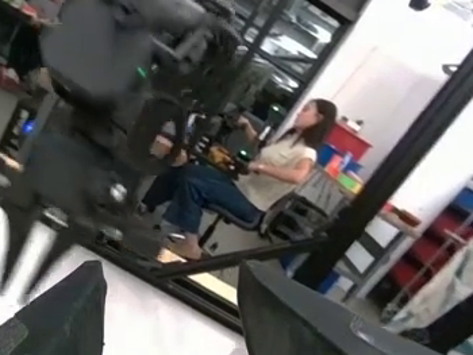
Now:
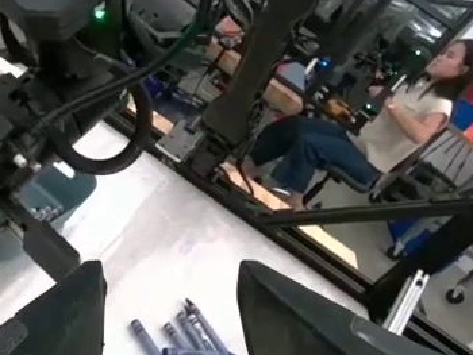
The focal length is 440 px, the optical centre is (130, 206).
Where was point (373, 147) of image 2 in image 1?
[253, 189]
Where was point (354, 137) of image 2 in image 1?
[235, 180]
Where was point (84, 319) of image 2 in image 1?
on the gripper
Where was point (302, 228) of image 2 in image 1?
[191, 277]
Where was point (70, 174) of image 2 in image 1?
out of view
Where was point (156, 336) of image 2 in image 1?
out of view
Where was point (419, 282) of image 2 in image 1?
hidden
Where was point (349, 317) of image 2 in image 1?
on the gripper
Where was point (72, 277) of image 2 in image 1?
on the gripper
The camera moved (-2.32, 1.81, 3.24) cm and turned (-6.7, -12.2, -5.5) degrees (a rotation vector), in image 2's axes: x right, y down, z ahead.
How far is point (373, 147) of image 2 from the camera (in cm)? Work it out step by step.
Match in image 1: (253, 189)
Lens distortion: small
Without the rotation = (253, 189) rotated by (6.7, 12.2, 5.5) degrees = (368, 151)
Shift in x = 368 − 373 = -5 px, too small to triangulate
Depth by eye ≈ 255.6 cm
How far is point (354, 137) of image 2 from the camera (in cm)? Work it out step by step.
Match in image 1: (235, 180)
Lens distortion: small
Without the rotation = (235, 180) rotated by (6.7, 12.2, 5.5) degrees = (348, 139)
Shift in x = 348 − 354 = -6 px, too small to triangulate
Depth by eye ≈ 261.7 cm
